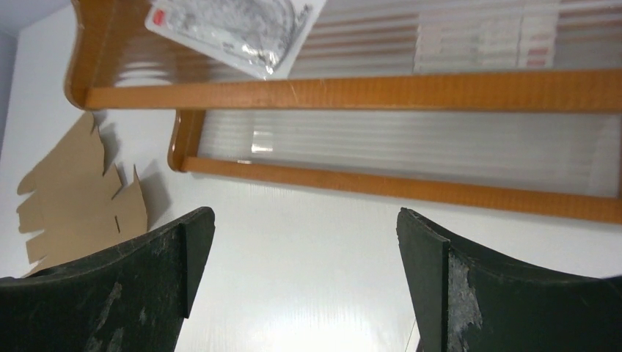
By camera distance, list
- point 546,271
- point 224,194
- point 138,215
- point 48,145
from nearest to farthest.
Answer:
point 546,271 → point 224,194 → point 138,215 → point 48,145

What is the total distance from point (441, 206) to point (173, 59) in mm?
281

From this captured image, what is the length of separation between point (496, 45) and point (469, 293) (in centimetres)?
31.9

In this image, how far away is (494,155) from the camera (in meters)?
0.302

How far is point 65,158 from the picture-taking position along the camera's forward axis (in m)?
0.572

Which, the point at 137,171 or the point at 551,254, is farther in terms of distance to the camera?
the point at 137,171

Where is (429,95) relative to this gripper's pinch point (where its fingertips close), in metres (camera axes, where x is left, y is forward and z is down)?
(-0.068, 0.025, -0.062)

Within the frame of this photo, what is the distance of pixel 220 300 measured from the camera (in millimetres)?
395

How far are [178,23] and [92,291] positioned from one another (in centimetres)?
26.3

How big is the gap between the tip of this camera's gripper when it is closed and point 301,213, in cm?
22.3

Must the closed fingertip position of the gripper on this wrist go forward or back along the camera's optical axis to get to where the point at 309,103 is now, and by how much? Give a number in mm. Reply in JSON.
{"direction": "forward", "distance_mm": 57}

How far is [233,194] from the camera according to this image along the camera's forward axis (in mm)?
412

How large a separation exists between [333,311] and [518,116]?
26.8 cm

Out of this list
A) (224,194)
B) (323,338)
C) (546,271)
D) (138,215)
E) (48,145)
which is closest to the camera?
(546,271)

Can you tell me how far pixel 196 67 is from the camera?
0.850 feet

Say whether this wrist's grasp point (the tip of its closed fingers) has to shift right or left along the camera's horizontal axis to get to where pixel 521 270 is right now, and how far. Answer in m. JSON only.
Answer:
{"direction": "right", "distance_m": 0.050}

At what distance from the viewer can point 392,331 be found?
0.312 meters

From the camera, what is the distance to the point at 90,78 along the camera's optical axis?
12.14 inches

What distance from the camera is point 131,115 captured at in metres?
0.519

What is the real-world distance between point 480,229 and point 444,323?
0.232 m

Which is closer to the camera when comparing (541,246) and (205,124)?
(541,246)

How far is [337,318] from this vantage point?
0.335 meters

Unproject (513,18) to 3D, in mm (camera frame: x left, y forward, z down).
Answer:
(-195, 314, -155)

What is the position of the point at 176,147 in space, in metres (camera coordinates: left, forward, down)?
(0.189, 0.427, -0.037)

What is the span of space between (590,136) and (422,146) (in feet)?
0.461

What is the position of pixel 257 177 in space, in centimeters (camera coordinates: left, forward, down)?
(7.2, 39.0, 0.3)
